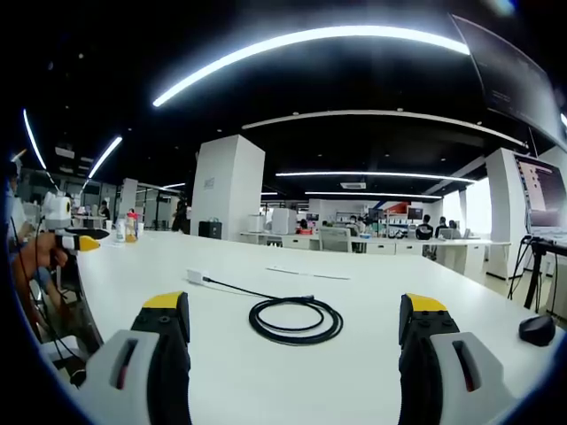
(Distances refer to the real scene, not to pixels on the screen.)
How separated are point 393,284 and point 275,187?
17.116 ft

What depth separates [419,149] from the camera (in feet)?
11.08

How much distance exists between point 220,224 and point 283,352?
3.18 m

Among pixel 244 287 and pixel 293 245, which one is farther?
pixel 293 245

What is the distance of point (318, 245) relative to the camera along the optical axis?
2654 millimetres

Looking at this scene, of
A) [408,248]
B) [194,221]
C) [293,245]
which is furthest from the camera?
[194,221]

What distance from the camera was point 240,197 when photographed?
3419 millimetres

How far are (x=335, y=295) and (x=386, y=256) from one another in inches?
29.80

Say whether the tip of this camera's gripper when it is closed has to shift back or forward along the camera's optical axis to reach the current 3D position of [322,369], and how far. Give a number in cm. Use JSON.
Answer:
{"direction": "forward", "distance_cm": 3.1}

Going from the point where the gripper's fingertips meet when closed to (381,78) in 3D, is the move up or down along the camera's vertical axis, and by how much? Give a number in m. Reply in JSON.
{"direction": "up", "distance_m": 1.976}

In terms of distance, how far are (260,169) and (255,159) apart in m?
0.27

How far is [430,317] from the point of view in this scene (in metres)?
0.07

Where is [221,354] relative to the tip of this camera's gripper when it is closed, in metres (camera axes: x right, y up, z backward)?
(-0.100, -0.114, -0.043)

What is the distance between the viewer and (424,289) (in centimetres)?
39.2

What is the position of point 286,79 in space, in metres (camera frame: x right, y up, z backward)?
(-0.105, 1.960, -2.140)

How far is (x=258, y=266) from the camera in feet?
2.26

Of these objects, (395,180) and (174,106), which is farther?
(395,180)

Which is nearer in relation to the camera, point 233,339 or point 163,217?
point 233,339

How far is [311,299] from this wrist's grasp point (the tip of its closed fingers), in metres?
0.26

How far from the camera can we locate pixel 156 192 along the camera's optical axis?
17.929 ft

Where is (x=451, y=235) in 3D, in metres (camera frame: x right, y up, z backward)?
(3.446, -0.423, -3.006)

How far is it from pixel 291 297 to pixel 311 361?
0.753 feet

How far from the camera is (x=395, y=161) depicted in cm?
420.4

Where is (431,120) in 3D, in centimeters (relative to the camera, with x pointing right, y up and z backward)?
(247.6, 172.3, -234.3)

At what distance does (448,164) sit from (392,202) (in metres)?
2.20

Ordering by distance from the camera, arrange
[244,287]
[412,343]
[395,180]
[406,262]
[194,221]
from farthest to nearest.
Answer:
[395,180], [194,221], [406,262], [244,287], [412,343]

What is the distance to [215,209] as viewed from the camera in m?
3.26
